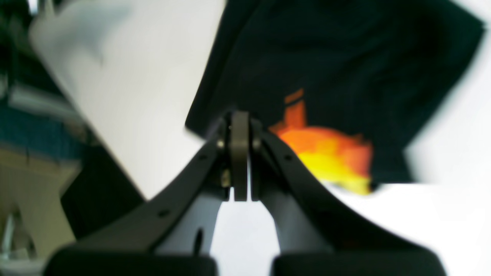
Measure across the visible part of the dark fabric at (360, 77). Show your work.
Physical size ~ 21.2 cm
Endpoints: (215, 39), (442, 99)
Apparent size = sqrt((442 - 215)**2 + (99 - 39)**2) = 235 px
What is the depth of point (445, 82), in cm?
14.6
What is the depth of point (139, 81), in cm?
27.3
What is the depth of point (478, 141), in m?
0.131
